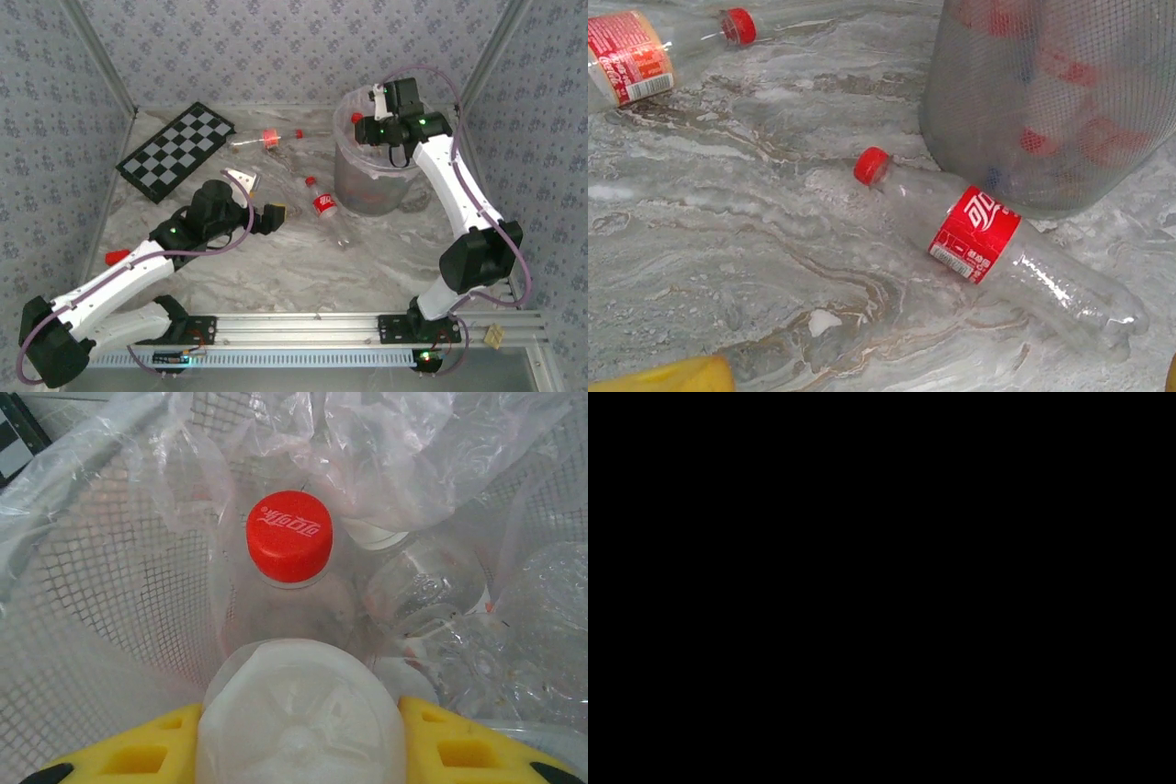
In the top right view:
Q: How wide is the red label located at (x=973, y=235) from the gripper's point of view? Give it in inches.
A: 1.8 in
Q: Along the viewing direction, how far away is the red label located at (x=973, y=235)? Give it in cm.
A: 30.5 cm
